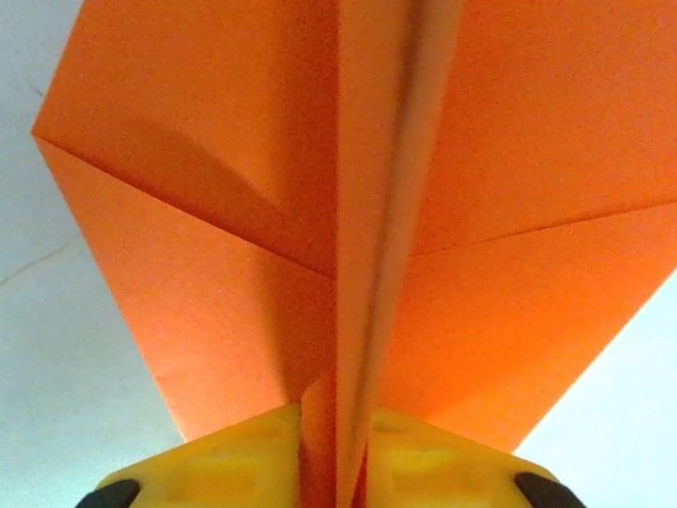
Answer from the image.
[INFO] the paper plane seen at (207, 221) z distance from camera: 7.7 cm.
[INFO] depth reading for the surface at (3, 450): 8.7 cm.
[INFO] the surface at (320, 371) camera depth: 8.7 cm.
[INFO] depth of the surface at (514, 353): 9.0 cm.
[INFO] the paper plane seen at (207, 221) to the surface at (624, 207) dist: 6.8 cm.
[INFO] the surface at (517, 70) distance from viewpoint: 7.3 cm.
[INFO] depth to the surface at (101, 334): 8.3 cm.
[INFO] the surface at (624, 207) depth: 8.2 cm.
